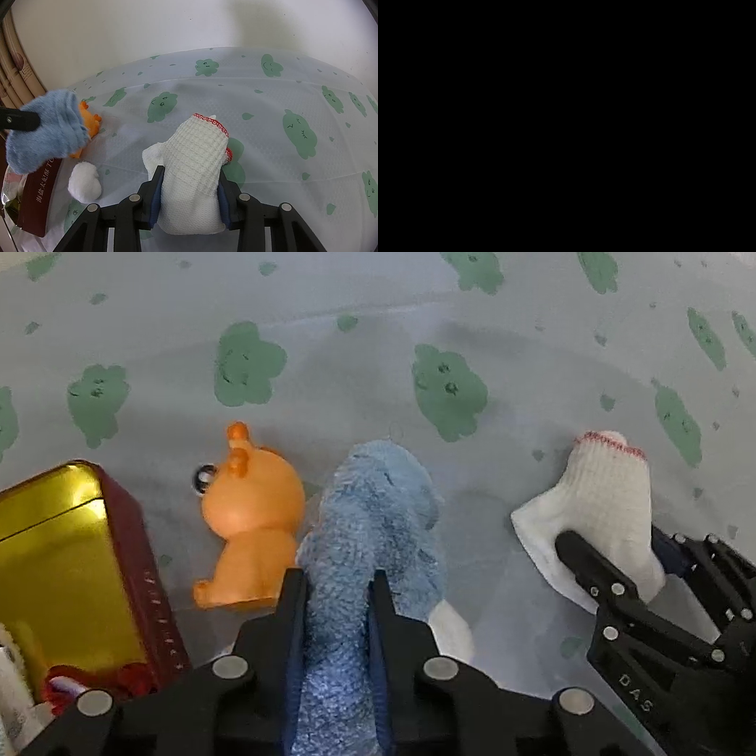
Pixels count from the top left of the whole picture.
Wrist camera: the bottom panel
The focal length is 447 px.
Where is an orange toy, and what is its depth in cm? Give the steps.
Location: (255, 520)
Edge pixels: (243, 609), (256, 447)
Apparent size = sqrt((256 - 243)**2 + (609 - 447)**2) = 163 px
True size ~ 6.9 cm
Depth = focal length * true size / apparent size = 447 * 6.9 / 163 = 18.9 cm
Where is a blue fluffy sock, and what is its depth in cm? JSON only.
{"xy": [367, 535], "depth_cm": 12.6}
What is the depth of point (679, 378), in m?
0.266
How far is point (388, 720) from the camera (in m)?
0.067
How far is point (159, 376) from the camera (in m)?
0.259
